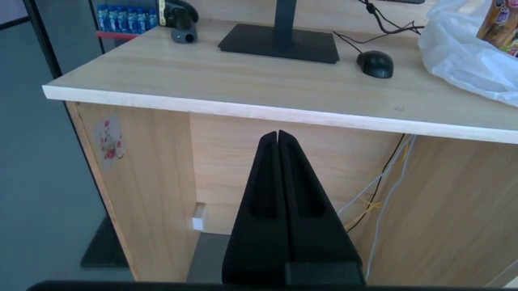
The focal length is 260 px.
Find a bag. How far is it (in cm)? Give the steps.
Location: (477, 68)
Edges: (422, 52), (504, 52)
Apparent span = 504 - 422 = 82 px
True span ≈ 12.6 cm
Depth = focal length * true span / apparent span = 260 * 12.6 / 82 = 40.0 cm
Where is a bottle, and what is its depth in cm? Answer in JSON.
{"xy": [123, 27], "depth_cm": 141.0}
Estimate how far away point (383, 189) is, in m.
0.95
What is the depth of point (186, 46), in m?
0.48
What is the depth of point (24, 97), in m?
1.84
